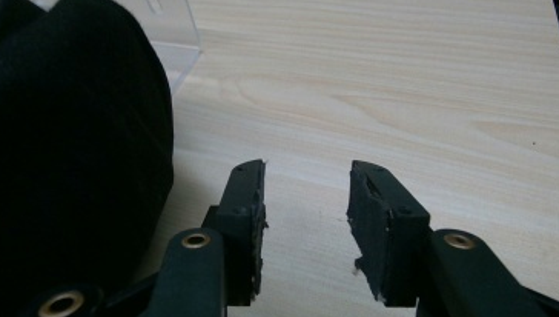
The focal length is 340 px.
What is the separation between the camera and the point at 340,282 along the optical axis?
0.153 metres

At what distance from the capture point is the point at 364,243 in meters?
0.089

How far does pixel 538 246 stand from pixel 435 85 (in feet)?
0.377

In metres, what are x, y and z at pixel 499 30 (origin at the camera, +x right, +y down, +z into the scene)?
(0.167, -0.097, 0.254)

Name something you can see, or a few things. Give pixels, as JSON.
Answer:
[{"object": "cap", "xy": [51, 159]}]

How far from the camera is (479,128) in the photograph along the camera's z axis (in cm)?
19.9

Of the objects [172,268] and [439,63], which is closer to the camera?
[172,268]

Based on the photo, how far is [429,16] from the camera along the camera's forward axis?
0.271 metres

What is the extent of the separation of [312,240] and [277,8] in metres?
0.217

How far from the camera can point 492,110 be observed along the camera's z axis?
20.7 centimetres

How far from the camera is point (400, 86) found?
8.87 inches

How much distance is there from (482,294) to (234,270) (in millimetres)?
49

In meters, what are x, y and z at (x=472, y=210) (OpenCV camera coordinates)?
(0.098, 0.026, 0.169)

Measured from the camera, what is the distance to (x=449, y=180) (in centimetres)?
18.0

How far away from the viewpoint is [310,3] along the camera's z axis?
29.6cm

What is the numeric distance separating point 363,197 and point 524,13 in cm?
27.2

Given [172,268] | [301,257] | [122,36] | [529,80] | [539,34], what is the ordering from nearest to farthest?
[172,268] < [122,36] < [301,257] < [529,80] < [539,34]

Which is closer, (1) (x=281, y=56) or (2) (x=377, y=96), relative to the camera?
(2) (x=377, y=96)
